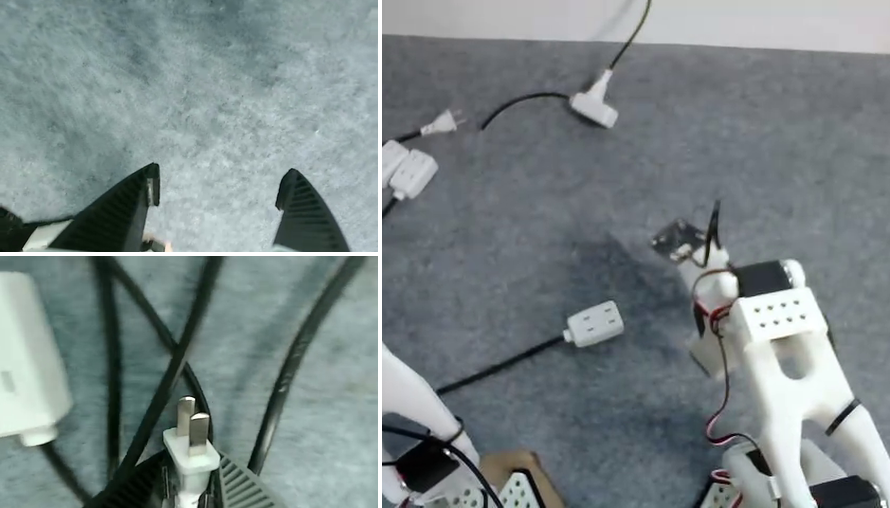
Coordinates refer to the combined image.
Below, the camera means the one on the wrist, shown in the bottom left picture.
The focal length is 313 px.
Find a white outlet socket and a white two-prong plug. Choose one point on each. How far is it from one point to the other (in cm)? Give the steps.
White outlet socket: pixel (11, 352), depth ≈ 9.3 cm
White two-prong plug: pixel (190, 449), depth ≈ 10.7 cm
Gap across the image ≈ 6.1 cm
Depth gap = 10.7 − 9.3 = 1.4 cm
Straight-line distance = √(gap across the image² + depth gap²) = √(6.1² + 1.4²) = 6.3 cm
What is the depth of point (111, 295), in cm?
10.3
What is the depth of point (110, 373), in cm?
11.3
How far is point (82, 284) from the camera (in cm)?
10.3
